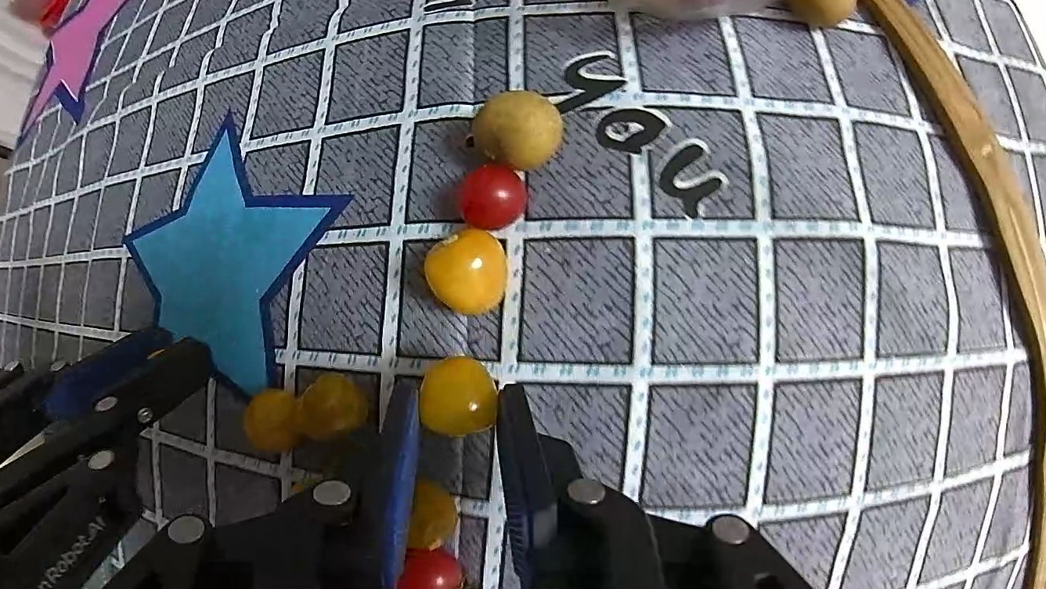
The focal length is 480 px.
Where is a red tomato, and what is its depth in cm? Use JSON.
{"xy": [492, 196], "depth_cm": 13.4}
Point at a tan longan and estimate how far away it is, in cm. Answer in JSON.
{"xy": [518, 130], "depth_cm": 12.9}
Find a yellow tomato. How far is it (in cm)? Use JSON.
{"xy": [467, 269], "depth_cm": 13.0}
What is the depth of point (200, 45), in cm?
21.3
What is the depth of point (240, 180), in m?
0.184
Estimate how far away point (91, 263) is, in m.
0.213
